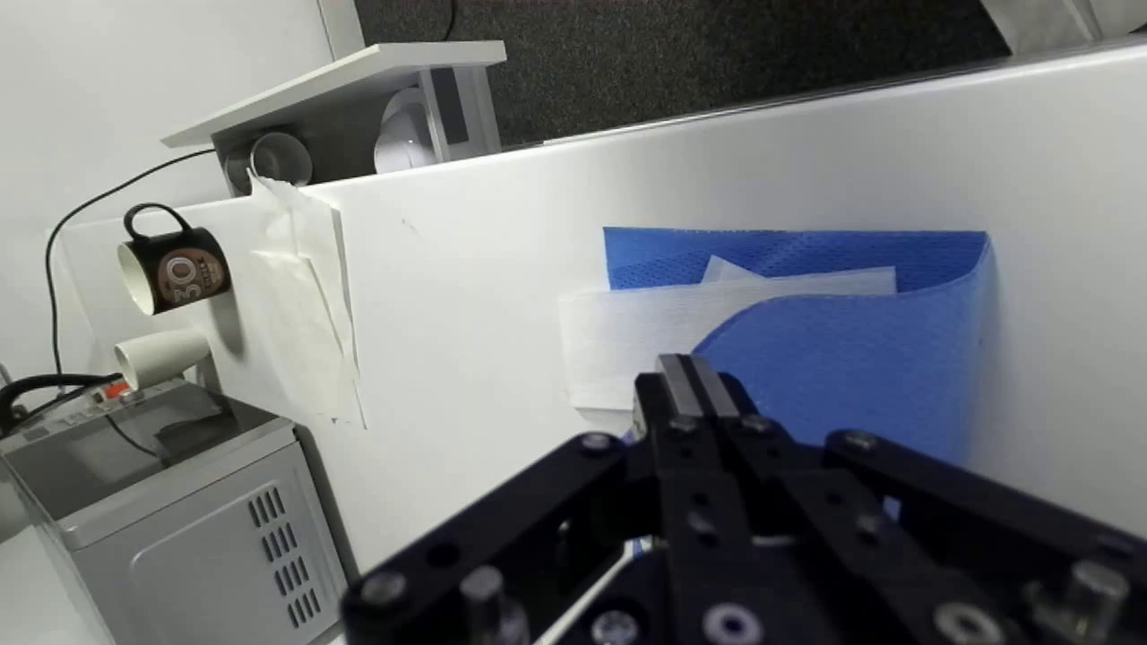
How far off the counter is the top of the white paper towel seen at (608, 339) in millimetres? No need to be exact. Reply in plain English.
Measured up from the counter, the highest point of the white paper towel seen at (608, 339) is at 22 millimetres.

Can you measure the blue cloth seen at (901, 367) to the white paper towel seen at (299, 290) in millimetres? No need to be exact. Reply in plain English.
The segment joining the blue cloth seen at (901, 367) and the white paper towel seen at (299, 290) has a length of 574 millimetres.

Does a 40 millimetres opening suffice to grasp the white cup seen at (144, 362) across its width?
no

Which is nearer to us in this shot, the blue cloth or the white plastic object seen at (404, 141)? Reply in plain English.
Comparing the blue cloth with the white plastic object seen at (404, 141), the nearer to the camera is the blue cloth.

